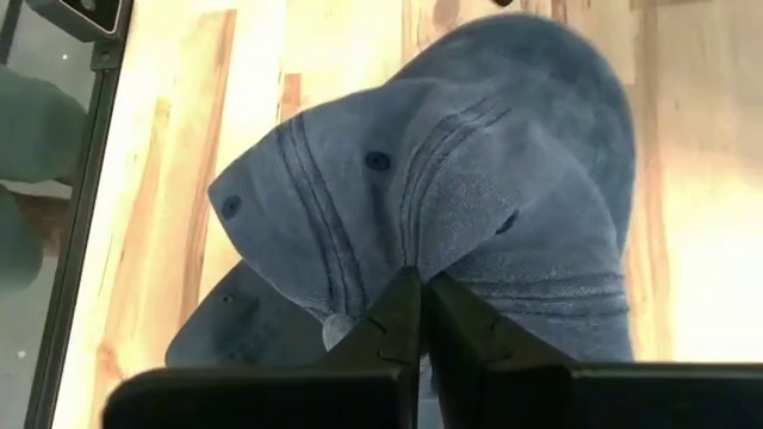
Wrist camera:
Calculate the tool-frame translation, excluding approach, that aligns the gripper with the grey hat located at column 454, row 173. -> Go 0.8 centimetres right and 2.8 centimetres up.
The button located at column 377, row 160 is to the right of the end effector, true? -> No.
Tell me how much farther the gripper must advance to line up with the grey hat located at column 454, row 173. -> 1.3 centimetres forward.
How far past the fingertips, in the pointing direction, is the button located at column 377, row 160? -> Estimated 2.5 centimetres.
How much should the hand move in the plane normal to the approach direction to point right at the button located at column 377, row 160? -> Move 1.4 centimetres left and 2.9 centimetres up.
